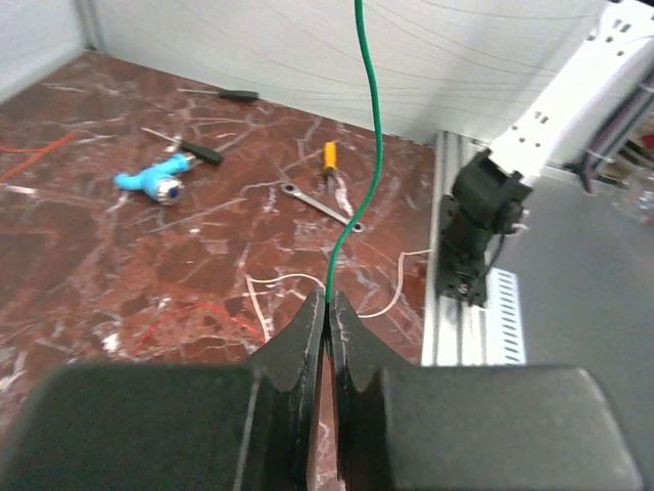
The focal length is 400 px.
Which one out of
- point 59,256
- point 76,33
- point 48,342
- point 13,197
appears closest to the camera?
point 48,342

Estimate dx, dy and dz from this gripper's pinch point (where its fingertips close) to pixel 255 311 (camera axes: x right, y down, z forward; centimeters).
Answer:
(-7.7, 5.6, 31.1)

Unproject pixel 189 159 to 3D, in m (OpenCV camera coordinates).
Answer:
(-0.203, -0.128, 0.584)

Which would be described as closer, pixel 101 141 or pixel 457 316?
pixel 457 316

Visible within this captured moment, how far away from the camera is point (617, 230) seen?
0.677m

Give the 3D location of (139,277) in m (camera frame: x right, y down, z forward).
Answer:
(-0.219, 0.036, 0.462)

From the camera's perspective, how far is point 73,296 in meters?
0.432

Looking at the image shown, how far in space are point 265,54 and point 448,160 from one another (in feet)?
1.308

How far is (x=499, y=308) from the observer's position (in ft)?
1.711

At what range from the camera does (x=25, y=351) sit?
38.7 cm

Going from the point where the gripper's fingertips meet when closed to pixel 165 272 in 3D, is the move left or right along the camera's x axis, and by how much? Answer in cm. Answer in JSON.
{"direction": "left", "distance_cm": 18.7}

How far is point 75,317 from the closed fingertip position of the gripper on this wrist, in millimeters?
378

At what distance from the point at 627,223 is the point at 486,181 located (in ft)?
1.331

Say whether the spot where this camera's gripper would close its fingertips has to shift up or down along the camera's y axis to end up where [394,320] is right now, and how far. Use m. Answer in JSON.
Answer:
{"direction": "down", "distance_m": 0.072}

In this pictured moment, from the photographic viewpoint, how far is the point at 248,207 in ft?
1.857

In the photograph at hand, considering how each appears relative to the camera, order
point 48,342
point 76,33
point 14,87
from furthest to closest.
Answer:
1. point 76,33
2. point 14,87
3. point 48,342

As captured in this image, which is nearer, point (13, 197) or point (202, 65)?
point (13, 197)

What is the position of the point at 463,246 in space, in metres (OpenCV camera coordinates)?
(0.184, -0.001, 0.543)

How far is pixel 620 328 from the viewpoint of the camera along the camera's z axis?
1.760 ft

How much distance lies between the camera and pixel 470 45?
0.672m

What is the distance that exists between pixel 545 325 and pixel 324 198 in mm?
348

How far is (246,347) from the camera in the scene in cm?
43.0

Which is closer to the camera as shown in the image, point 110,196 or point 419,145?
point 110,196

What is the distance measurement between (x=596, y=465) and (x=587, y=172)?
0.861 metres

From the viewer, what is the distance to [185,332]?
428 millimetres

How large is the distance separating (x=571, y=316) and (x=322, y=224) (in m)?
0.362

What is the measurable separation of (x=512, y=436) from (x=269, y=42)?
820 millimetres
